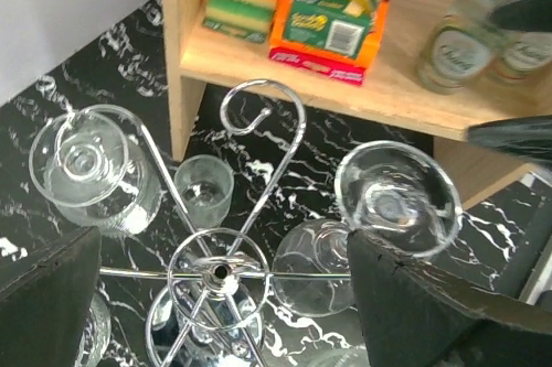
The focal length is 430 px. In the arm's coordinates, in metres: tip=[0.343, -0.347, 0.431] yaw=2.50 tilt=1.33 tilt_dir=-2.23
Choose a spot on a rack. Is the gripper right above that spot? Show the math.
Rack: at (204, 56)
Spot straight below the gripper: (207, 288)
Offset right in the picture ≈ -0.006 m
Offset up in the picture ≈ 0.257 m
Picture right, in the arm's axes = (cos(yaw), sin(yaw)) = (cos(2.50), sin(2.50)) = (-0.801, 0.598)
Picture up, in the arm's axes = (-sin(yaw), cos(yaw)) = (-0.598, -0.801)
Move = offset right × picture right + offset up × picture up = -0.006 × (-0.801, 0.598) + 0.257 × (-0.598, -0.801) = (-0.149, -0.209) m
Goal = tip + move = (0.343, -0.347) + (-0.149, -0.209) = (0.194, -0.556) m
Length of the move = √((-0.149)² + (-0.209)²) = 0.257 m
Lined up (within 0.02 m)? 0.257 ≥ 0.02, so no
